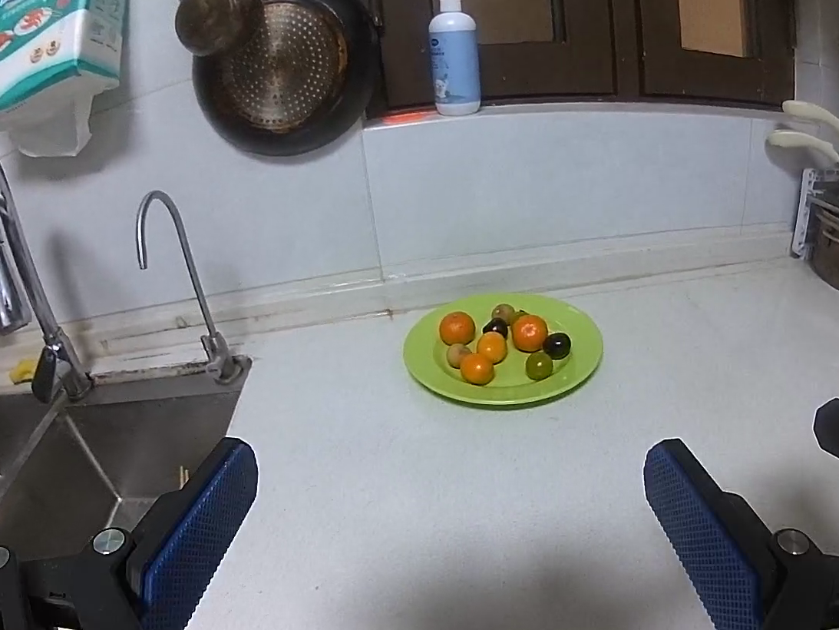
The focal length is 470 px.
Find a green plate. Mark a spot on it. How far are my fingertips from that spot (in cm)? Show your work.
Where the fingertips would meet: pixel (450, 431), depth ~ 13.1 cm
Green plate: pixel (427, 367), depth ~ 49.4 cm
Ahead = object depth - fingertip depth = 49.4 - 13.1 = 36.3 cm
Right of the fingertips ~ -2.4 cm
Down from the fingertips ~ 2.8 cm
Total distance = sqrt(ahead**2 + right**2 + down**2) = sqrt(36.3**2 + (-2.4)**2 + 2.8**2) = 36.5 cm
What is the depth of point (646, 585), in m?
0.261
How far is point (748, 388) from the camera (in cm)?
42.0
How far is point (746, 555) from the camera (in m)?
0.063
